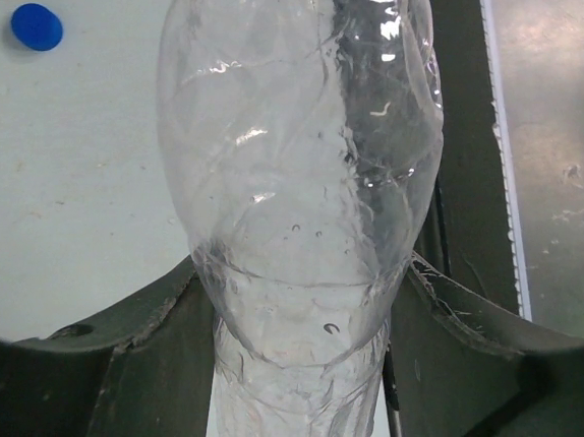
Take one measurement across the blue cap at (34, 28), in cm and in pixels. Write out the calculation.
True size: about 2.8 cm
Edges: (23, 42), (49, 11)
Size in the image = sqrt((49 - 23)^2 + (42 - 11)^2) = 40 px
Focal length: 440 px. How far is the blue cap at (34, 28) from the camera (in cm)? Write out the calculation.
Distance from the camera = focal length * true size / size in the image = 440 * 2.8 / 40 = 30.8 cm
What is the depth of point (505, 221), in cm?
36.3
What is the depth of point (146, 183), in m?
0.323
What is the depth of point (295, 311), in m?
0.094
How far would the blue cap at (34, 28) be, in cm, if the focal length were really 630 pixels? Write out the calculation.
Distance from the camera = focal length * true size / size in the image = 630 * 2.8 / 40 = 44.1 cm
